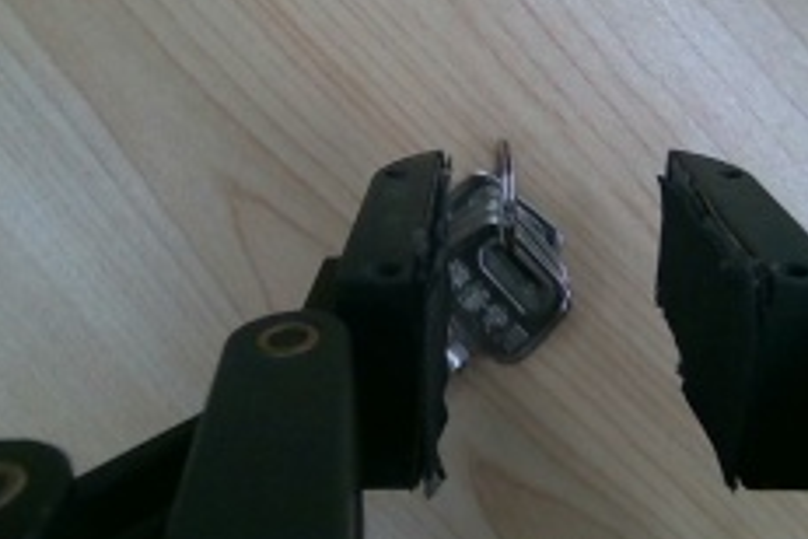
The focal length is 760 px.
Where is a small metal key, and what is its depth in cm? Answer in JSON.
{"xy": [505, 267], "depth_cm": 13.7}
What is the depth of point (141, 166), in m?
0.15
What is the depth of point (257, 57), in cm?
14.8
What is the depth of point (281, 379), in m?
0.07
